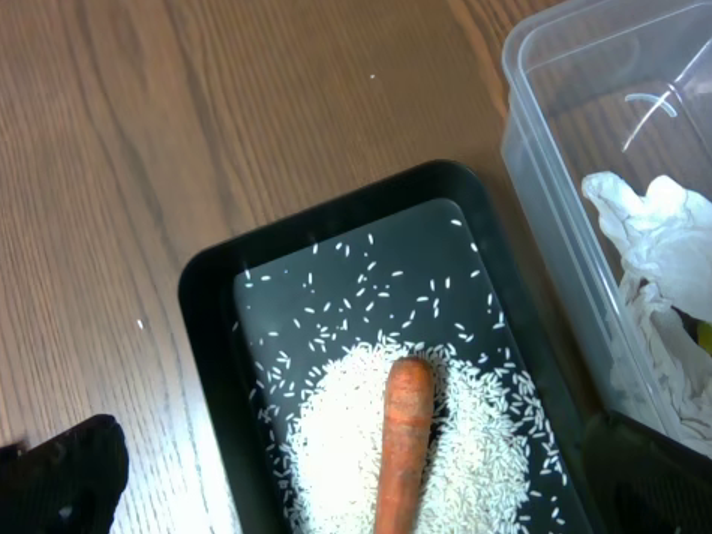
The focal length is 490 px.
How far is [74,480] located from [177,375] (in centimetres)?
25.5

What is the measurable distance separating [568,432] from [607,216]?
0.124 metres

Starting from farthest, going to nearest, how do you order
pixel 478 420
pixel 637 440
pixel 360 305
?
pixel 360 305, pixel 478 420, pixel 637 440

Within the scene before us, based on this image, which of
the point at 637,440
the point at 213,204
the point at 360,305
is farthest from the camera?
the point at 213,204

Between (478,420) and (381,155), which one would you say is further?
(381,155)

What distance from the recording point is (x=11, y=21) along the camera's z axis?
38.9 centimetres

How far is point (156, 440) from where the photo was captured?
1.040ft

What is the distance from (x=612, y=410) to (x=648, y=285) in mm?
75

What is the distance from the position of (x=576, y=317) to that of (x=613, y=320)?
0.247 ft

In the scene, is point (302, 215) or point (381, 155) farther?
point (381, 155)

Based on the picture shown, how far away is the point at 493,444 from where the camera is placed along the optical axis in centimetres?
28.2

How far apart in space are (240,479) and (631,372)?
0.206 meters

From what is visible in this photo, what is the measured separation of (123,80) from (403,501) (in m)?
0.351

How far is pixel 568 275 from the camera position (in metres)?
0.254

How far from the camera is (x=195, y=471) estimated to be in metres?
0.310

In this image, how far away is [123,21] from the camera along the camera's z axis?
37.1 centimetres

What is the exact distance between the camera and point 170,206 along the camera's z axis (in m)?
0.341

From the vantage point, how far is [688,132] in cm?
29.5

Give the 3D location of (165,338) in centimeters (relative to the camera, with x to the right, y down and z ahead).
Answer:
(-12.9, 4.8, 32.7)

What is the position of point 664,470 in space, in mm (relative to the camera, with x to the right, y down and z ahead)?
(45, 29, 70)

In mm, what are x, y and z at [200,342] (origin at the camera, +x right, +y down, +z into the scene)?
(-91, 44, 282)

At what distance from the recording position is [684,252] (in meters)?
0.259
